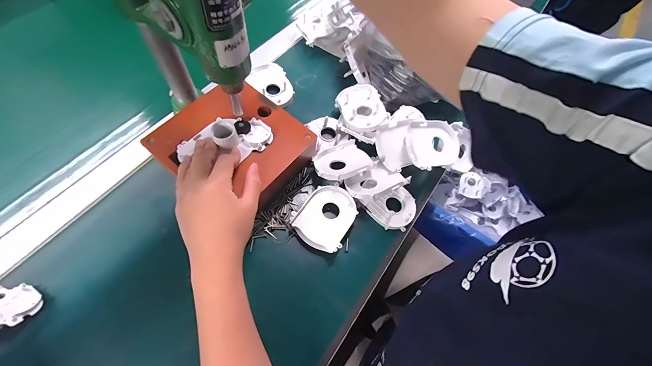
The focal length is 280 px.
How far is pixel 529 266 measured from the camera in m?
0.184

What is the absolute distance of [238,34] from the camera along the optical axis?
21.7 centimetres

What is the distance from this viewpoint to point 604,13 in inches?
32.53

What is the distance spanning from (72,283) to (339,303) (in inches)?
12.08

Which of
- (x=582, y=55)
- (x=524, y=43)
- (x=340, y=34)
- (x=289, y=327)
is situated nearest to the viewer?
(x=582, y=55)

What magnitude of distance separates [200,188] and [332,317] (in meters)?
0.223

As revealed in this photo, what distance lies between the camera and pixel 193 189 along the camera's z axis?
26.3 cm

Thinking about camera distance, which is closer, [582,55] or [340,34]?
[582,55]

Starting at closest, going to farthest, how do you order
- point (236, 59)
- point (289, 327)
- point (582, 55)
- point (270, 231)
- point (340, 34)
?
point (582, 55), point (236, 59), point (289, 327), point (270, 231), point (340, 34)

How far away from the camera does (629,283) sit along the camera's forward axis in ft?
0.504

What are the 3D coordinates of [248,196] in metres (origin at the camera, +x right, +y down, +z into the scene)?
(-0.080, 0.014, 0.287)

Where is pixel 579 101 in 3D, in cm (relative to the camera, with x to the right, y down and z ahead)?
(15.4, -5.0, 16.8)

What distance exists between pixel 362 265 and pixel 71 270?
345 millimetres

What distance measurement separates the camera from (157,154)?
317 mm

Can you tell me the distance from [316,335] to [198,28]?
33.4 cm

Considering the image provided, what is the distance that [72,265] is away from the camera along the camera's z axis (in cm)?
31.9

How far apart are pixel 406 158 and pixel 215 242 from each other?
271mm

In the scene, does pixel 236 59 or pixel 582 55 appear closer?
pixel 582 55

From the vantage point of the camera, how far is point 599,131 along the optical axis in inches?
6.58

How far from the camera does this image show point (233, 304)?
0.258 meters

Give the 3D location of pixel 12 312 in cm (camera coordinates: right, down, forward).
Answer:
(-31.9, 13.2, 28.1)

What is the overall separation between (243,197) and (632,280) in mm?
288
